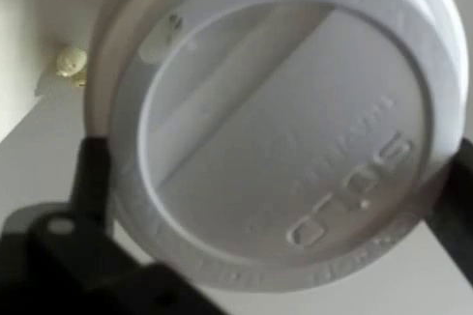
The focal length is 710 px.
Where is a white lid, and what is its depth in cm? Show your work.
Pixel: (280, 113)
Edges: (87, 93), (467, 93)
Size in pixels = 467 - 87 = 380 px
Physical size ≈ 8.1 cm
Depth = focal length × physical size / size in pixels = 710 × 8.1 / 380 = 15.1 cm
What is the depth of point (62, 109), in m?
0.37
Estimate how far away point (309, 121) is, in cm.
15.2
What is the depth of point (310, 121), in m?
0.15
